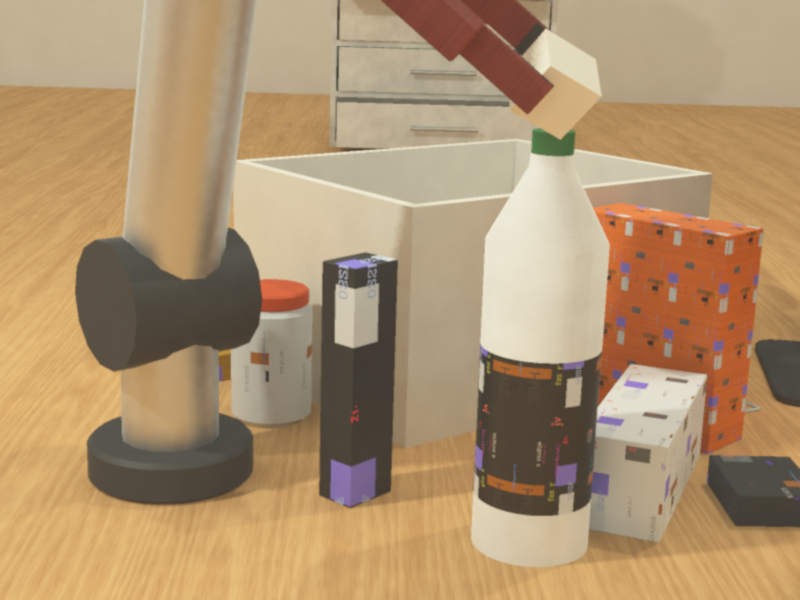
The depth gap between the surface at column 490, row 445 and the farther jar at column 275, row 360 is 10 inches.
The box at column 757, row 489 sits 39 inches from the camera.
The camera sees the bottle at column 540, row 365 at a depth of 34 inches.
